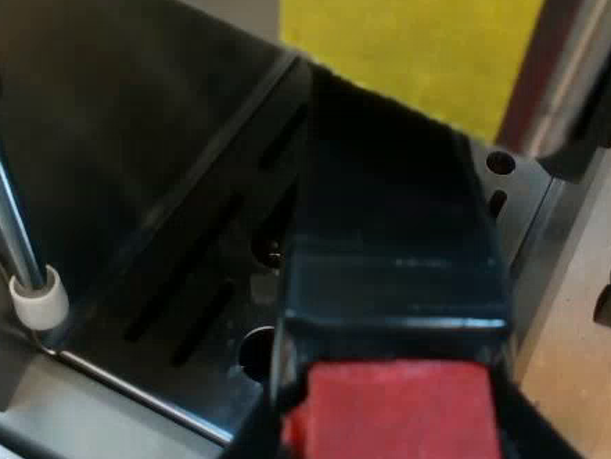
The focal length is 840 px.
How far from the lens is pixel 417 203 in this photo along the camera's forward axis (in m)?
0.103

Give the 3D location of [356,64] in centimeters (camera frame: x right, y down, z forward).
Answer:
(0.5, -1.7, 8.9)

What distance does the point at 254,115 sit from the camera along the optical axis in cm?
31.5

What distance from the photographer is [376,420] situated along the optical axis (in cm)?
8.5

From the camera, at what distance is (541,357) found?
0.326 metres

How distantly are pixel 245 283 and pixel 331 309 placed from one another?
0.183m

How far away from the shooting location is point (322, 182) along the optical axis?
106 mm

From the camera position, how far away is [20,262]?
213 millimetres

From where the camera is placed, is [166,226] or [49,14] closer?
[49,14]

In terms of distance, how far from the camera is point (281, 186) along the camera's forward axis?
0.970ft

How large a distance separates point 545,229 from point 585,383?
0.069 meters

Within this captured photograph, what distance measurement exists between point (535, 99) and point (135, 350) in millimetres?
196

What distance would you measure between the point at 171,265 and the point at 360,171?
173 mm

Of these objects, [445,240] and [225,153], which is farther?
[225,153]

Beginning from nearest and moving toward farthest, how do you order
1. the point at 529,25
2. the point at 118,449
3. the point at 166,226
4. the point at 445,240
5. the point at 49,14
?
the point at 529,25
the point at 445,240
the point at 49,14
the point at 118,449
the point at 166,226

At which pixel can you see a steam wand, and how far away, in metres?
(2, 217), 0.198 metres

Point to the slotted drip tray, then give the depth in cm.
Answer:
(197, 300), 26.5 cm

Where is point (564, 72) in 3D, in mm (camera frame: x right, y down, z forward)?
(24, -14, 76)

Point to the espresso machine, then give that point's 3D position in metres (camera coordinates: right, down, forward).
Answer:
(173, 146), at (-0.042, -0.027, 0.275)

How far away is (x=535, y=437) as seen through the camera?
0.092m
